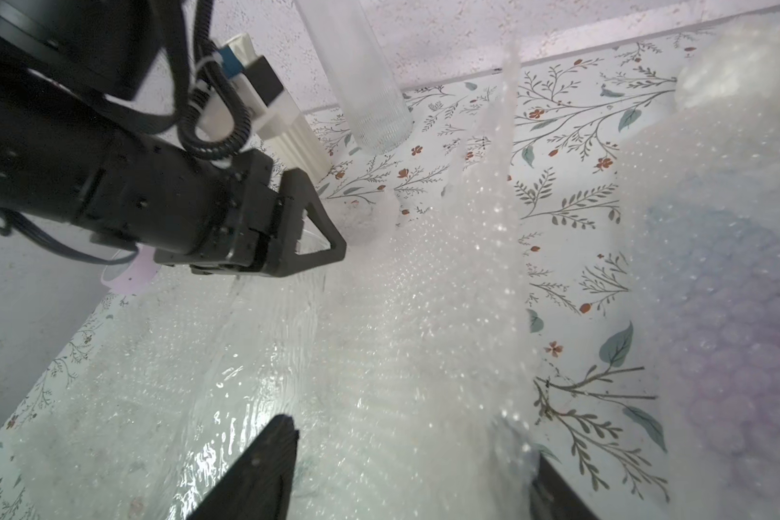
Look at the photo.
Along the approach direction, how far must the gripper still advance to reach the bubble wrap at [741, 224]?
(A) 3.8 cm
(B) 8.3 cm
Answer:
(B)
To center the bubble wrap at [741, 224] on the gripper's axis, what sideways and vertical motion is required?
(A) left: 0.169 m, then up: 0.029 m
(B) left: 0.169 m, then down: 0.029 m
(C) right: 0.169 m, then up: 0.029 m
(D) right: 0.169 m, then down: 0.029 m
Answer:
(C)
